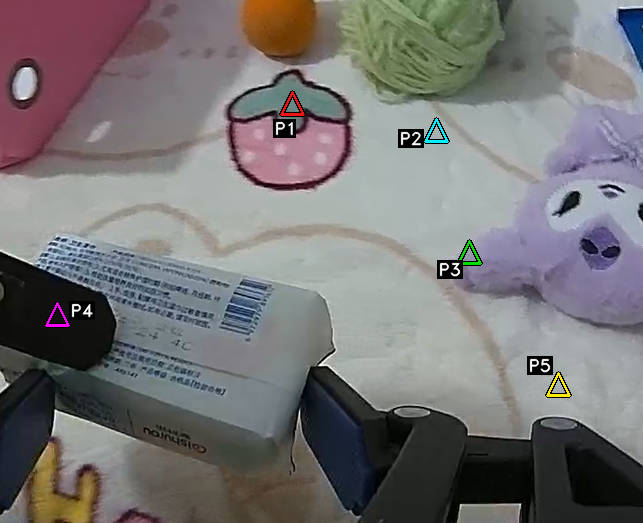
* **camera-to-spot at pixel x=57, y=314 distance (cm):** 10.2
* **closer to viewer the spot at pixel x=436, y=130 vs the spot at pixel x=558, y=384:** spot at pixel x=558, y=384
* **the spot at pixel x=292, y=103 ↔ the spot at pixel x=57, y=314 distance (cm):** 20.8
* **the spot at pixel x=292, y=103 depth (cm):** 29.2
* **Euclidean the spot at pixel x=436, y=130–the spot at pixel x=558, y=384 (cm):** 11.9
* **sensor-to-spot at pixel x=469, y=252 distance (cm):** 23.0
